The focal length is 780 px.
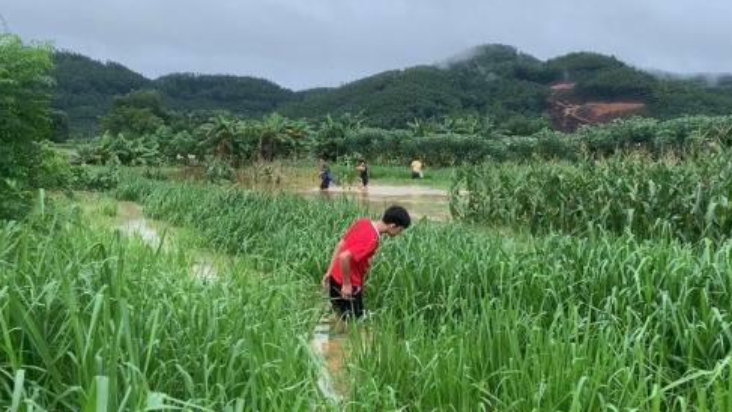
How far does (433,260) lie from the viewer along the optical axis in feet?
20.9

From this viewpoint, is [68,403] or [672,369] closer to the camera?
[68,403]

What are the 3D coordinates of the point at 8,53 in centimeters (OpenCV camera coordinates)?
(-373, -159, 798)

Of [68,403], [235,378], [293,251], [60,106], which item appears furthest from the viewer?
[60,106]

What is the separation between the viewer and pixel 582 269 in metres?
5.99

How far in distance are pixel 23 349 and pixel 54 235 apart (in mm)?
1201

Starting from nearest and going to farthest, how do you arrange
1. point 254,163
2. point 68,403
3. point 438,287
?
point 68,403, point 438,287, point 254,163

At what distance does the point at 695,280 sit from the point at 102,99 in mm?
73907

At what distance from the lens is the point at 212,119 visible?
105 feet

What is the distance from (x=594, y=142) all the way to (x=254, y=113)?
45.1 m

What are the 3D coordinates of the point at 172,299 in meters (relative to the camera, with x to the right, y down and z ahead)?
(-0.99, 0.48, 3.92)

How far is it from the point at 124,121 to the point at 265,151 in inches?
841

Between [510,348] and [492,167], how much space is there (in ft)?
34.5

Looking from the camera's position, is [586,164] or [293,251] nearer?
[293,251]

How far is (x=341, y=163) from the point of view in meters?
36.8

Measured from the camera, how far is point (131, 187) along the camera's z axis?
22.2 meters

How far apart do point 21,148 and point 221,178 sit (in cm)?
1919

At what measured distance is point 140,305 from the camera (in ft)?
11.2

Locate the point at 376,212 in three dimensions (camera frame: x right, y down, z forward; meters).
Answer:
(0.15, 0.10, 11.37)

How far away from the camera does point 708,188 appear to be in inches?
368

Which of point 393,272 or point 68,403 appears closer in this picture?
point 68,403

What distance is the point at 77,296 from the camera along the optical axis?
10.4ft

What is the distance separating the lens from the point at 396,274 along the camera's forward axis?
6.36 m
